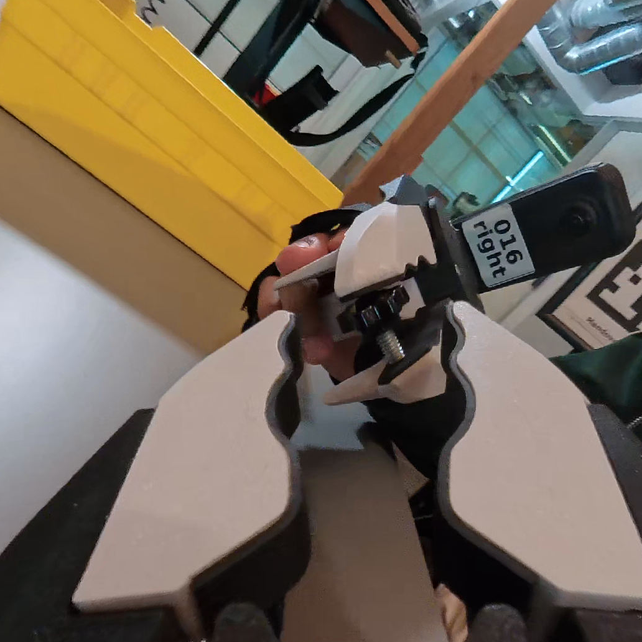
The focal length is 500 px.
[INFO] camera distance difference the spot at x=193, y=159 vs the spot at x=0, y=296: 0.16 m
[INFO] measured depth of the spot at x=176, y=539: 0.07 m
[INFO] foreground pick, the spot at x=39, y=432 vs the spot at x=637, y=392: The spot at x=39, y=432
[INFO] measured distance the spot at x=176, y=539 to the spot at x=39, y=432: 0.14 m
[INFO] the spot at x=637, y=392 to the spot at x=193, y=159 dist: 0.39 m
